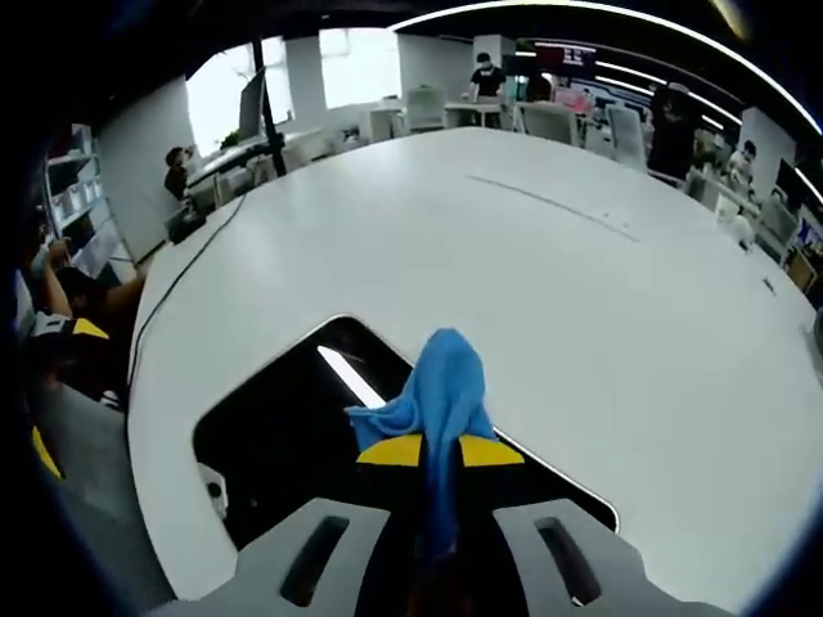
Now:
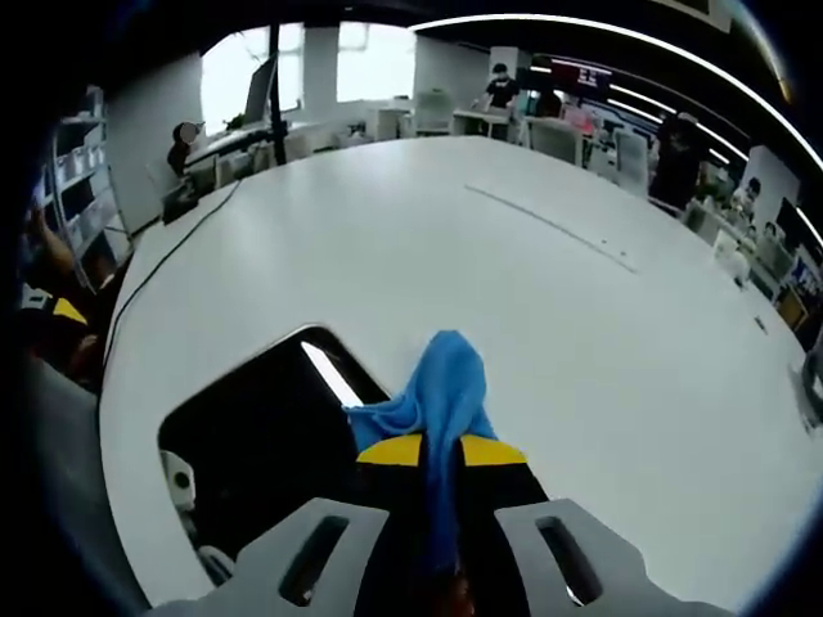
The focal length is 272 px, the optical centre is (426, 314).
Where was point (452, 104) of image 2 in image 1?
[441, 98]
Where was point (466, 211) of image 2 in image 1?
[468, 201]
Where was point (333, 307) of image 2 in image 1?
[348, 305]
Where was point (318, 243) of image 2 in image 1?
[327, 246]
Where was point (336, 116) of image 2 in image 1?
[328, 123]
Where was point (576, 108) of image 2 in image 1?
[566, 89]
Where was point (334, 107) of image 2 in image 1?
[326, 114]
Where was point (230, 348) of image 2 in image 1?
[251, 354]
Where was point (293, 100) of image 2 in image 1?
[284, 113]
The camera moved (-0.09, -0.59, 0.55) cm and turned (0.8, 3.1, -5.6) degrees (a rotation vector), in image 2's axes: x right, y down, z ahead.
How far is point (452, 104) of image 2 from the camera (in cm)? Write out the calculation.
Same point in image 1: (441, 98)
Lens distortion: too large to triangulate
Depth ~ 262.0 cm
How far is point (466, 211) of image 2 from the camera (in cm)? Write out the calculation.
Same point in image 1: (468, 201)
Lens distortion: too large to triangulate
Depth ~ 32.3 cm
